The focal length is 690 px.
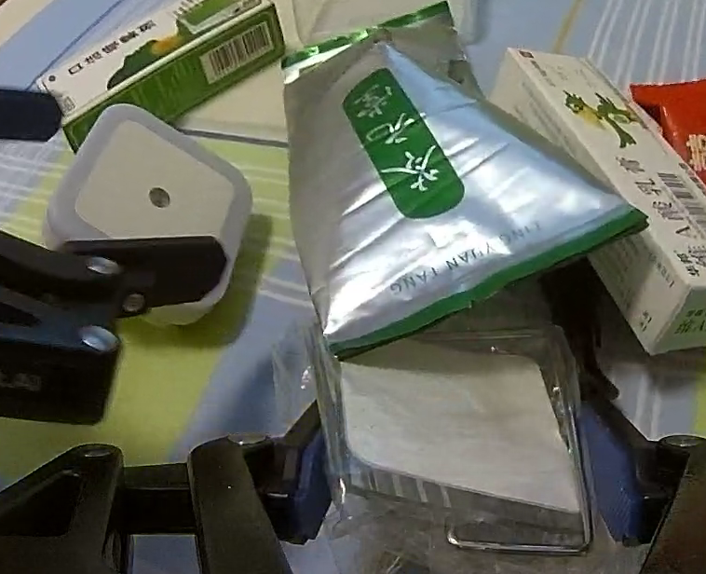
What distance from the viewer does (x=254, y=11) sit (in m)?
0.308

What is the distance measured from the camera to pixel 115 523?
0.261ft

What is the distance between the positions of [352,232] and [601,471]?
0.068 metres

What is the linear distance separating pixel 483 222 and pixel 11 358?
3.63 inches

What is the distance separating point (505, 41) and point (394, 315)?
8.75 inches

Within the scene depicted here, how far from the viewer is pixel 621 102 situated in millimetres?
227

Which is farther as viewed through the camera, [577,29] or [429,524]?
[577,29]

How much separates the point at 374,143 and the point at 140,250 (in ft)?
0.205

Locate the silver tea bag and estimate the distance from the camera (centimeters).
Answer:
(428, 194), 14.1 centimeters

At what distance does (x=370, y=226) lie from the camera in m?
0.142

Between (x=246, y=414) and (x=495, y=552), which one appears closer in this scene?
(x=495, y=552)

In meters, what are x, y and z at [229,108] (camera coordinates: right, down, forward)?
(-0.059, -0.081, 0.315)

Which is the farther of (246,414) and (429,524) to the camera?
(246,414)

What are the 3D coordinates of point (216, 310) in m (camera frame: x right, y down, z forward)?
(-0.047, 0.008, 0.239)

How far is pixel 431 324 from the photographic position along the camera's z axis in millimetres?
129

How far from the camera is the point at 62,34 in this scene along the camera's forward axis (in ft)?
1.336

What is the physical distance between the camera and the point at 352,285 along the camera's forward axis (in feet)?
0.448

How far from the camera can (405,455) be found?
4.54 inches

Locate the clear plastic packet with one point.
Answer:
(454,426)
